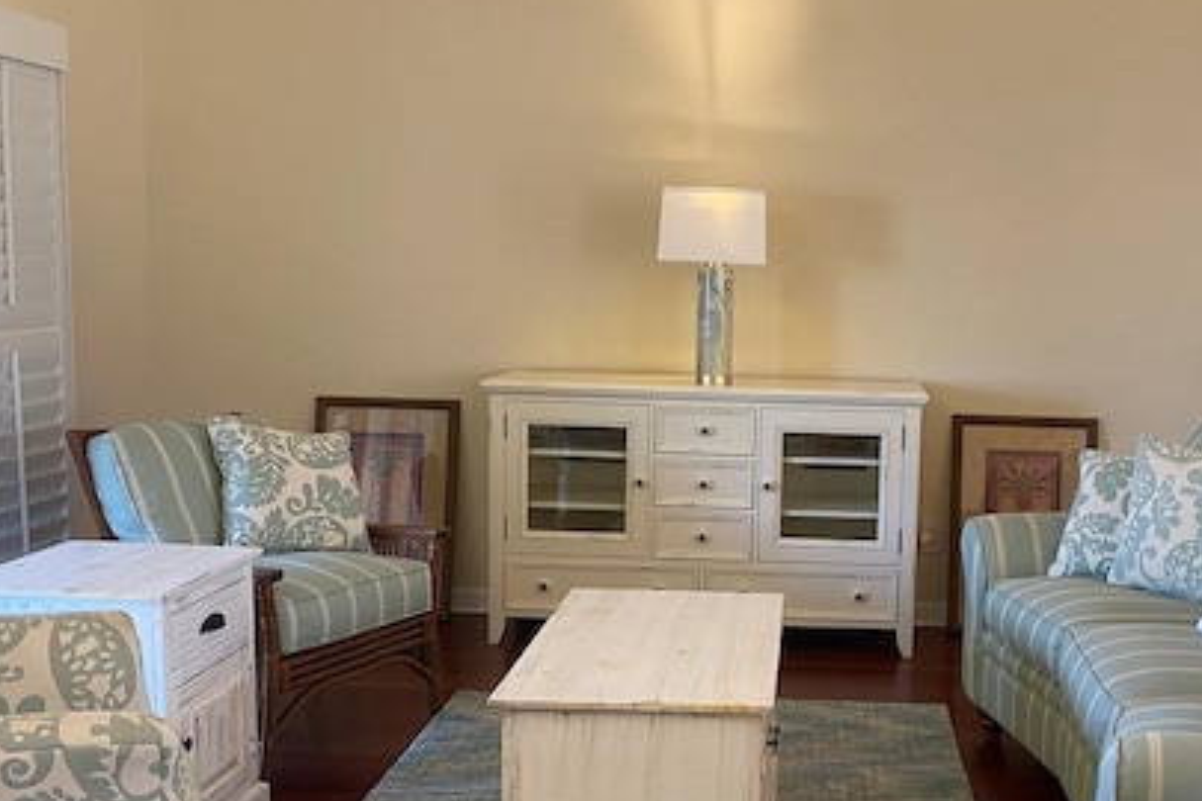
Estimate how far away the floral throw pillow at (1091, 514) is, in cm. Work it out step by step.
Edges: (1111, 452), (1077, 578)
Real size ≈ 33.3 cm
Apparent size = √((1111 - 1077)² + (578 - 452)²) = 131 px
Focal length ≈ 1450 px
Depth = focal length × real size / apparent size = 1450 × 33.3 / 131 = 368.6 cm
